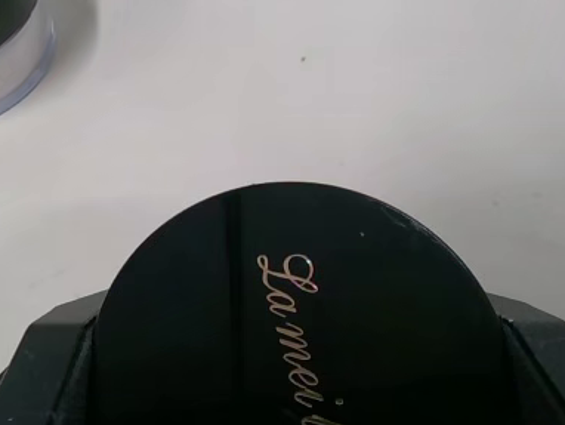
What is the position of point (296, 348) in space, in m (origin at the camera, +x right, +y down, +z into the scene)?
(0.002, 0.017, 0.072)

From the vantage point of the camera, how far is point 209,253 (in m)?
0.077

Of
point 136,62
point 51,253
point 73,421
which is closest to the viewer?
point 73,421

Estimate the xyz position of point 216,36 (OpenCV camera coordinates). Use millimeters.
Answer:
(-17, -45, 153)

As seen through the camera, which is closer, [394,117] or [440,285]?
[440,285]

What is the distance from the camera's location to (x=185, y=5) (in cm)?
15.9

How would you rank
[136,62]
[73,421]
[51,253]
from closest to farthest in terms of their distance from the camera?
[73,421]
[51,253]
[136,62]

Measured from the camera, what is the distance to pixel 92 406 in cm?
6.9

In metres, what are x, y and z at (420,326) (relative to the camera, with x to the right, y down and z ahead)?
(0.017, 0.014, 0.074)

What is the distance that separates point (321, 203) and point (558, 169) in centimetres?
7.2

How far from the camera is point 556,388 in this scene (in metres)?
0.065

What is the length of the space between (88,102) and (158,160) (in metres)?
0.026

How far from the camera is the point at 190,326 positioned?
0.235ft

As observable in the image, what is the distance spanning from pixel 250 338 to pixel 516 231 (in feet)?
0.235

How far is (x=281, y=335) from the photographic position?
7.2 cm

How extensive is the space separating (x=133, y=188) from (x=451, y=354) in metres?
0.076

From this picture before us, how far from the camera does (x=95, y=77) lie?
0.467ft

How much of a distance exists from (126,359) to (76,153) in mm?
73

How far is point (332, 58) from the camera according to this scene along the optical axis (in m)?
0.149

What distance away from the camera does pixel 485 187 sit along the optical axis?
12.7cm

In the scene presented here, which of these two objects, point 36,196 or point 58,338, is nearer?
point 58,338

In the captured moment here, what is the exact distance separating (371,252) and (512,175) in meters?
0.063

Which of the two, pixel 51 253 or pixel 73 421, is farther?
pixel 51 253
